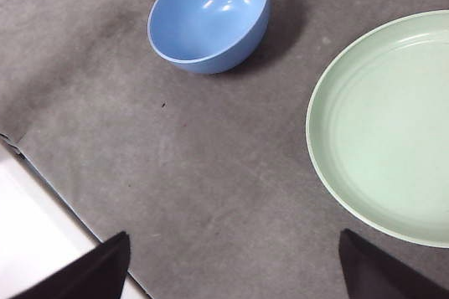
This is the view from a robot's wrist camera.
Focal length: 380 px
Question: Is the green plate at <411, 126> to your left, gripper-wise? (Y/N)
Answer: N

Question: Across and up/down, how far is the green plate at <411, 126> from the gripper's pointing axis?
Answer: Move 14.7 cm right and 2.3 cm down.

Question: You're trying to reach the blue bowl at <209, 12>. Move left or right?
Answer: Going by the photo, left.

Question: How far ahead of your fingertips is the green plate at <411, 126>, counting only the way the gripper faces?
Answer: About 19.8 cm along the axis.

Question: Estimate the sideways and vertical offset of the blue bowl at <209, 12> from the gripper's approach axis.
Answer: It's 3.0 cm left and 6.4 cm up in the gripper's frame.

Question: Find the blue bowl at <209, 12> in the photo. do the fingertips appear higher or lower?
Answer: The fingertips are lower in the photo.

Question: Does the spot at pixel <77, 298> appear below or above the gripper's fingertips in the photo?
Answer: The spot at pixel <77, 298> appears below the gripper's fingertips in the photo.

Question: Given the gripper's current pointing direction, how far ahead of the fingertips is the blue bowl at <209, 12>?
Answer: 38.2 cm more.

